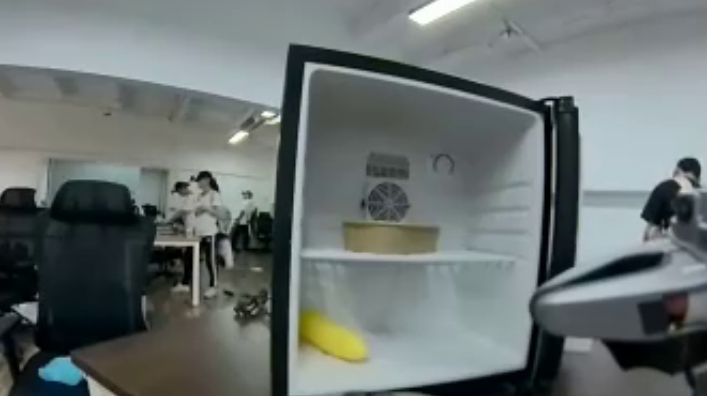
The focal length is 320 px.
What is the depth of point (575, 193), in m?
0.450
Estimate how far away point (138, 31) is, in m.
2.351
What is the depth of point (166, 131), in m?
4.520
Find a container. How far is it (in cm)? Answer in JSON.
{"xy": [395, 240], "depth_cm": 47.0}
